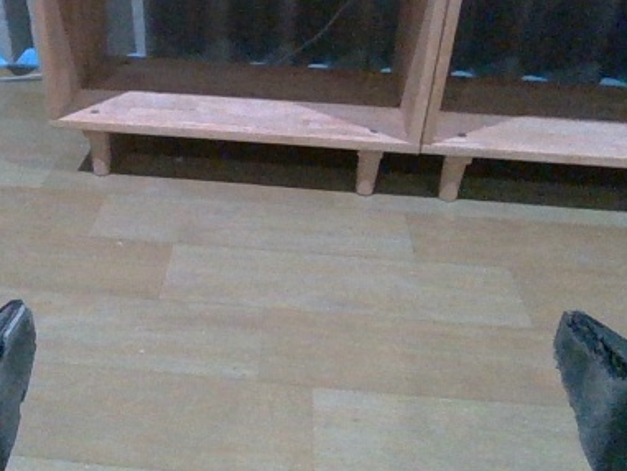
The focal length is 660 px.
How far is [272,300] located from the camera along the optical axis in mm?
905

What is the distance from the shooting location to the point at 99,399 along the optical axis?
73.7 centimetres

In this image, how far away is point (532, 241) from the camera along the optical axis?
1.079 m

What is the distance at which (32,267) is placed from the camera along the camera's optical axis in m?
0.905

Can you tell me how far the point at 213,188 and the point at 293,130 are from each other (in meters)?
0.170

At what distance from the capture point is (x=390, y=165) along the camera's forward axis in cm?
124.1

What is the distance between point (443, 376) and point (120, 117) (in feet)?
2.139

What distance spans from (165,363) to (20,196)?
1.477 ft

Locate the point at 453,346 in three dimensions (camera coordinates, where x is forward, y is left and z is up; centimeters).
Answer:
(86.7, -17.4, -13.9)

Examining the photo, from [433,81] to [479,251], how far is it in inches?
10.54

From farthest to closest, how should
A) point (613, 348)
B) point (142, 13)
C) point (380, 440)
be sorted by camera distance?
point (142, 13) > point (380, 440) > point (613, 348)

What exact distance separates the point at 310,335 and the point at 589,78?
2.811ft

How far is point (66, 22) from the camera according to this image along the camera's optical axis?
3.352ft

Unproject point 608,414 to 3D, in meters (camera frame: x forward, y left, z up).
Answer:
(0.096, -0.040, -0.024)

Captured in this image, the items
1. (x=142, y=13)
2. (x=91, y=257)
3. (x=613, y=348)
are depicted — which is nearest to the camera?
(x=613, y=348)

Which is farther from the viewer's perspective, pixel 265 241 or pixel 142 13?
pixel 142 13

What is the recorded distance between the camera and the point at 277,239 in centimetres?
102.0

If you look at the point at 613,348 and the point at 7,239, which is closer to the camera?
the point at 613,348

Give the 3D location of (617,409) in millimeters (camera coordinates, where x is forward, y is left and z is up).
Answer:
(94, -40, -23)

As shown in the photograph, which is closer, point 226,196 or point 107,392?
point 107,392

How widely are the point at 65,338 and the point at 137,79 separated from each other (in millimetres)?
574

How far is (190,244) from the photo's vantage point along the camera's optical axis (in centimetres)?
98.6

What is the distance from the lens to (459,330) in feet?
2.935
